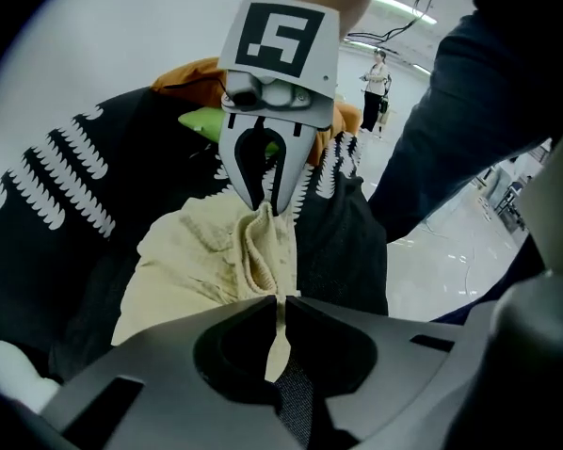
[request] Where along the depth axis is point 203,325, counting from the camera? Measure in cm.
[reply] 5.1
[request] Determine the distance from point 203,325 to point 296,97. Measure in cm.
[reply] 16.0
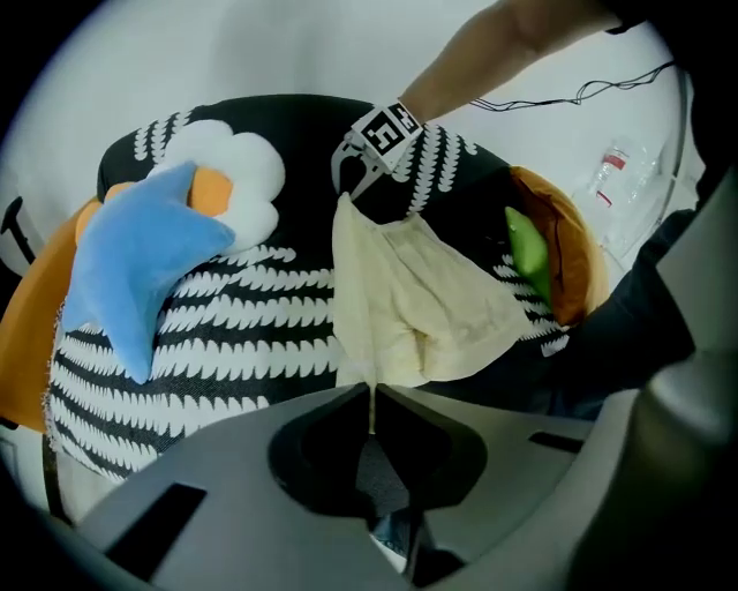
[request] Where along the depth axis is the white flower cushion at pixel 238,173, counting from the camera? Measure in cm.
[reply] 24.1
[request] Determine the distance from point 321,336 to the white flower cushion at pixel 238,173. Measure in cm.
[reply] 33.9
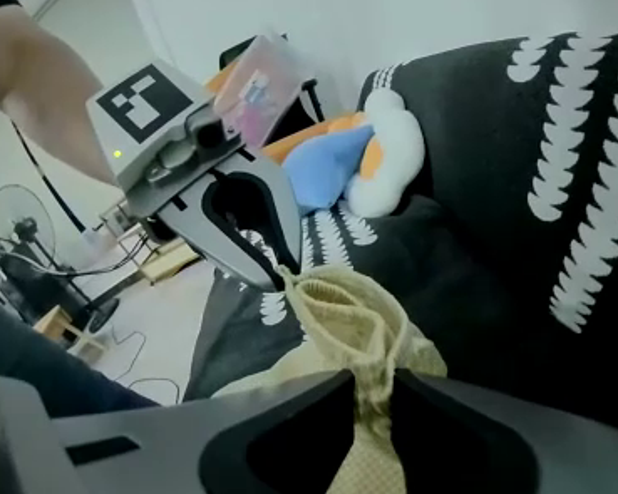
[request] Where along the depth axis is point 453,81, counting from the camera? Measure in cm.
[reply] 29.3
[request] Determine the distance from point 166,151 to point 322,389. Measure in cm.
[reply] 19.0
